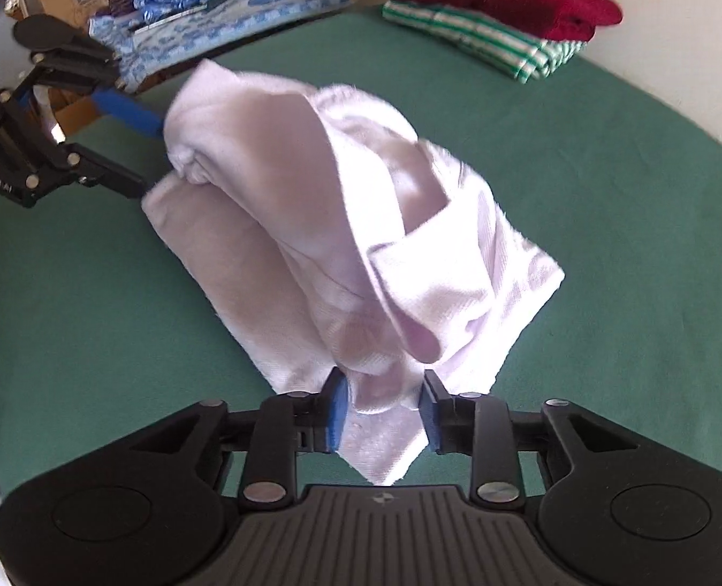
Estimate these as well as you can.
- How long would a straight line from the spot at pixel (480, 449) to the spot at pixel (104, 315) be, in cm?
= 25
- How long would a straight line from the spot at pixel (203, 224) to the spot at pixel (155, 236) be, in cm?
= 7
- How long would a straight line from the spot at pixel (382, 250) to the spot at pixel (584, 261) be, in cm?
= 19
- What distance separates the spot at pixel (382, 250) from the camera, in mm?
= 128
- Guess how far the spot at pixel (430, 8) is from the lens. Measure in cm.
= 41
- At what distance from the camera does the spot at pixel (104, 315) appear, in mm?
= 224
